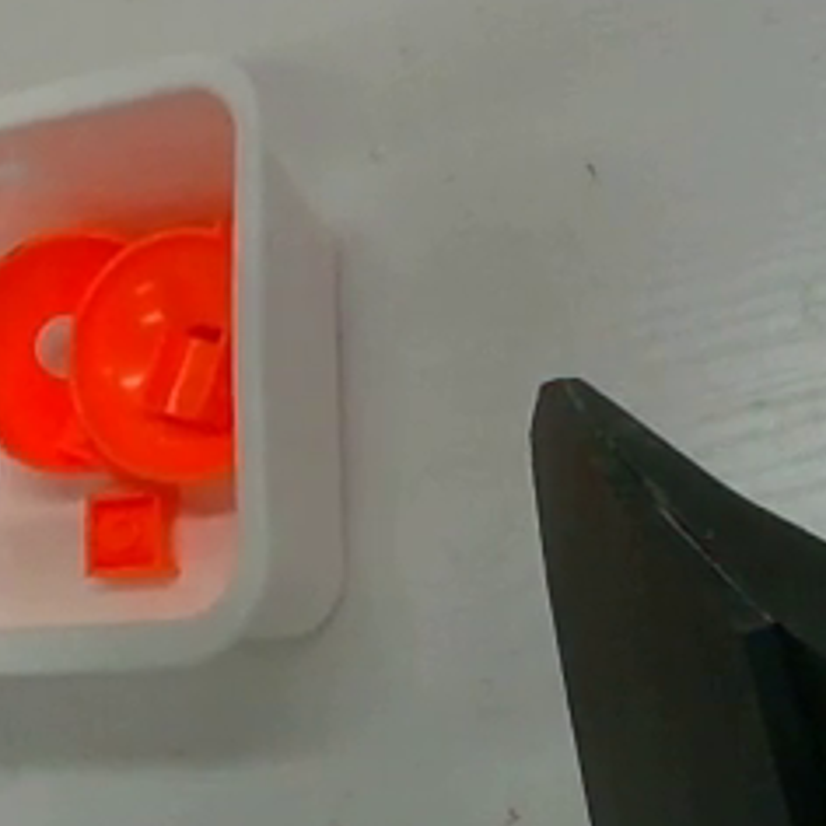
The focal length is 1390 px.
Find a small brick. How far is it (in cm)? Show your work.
Pixel: (131, 537)
Opposite edges: (131, 491), (131, 579)
Apparent size = 579 - 491 = 88 px
Real size: about 1.6 cm
Depth = focal length * real size / apparent size = 1390 * 1.6 / 88 = 25.3 cm
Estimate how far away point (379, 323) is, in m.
0.271
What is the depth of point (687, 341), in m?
0.247
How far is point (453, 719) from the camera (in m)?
0.242
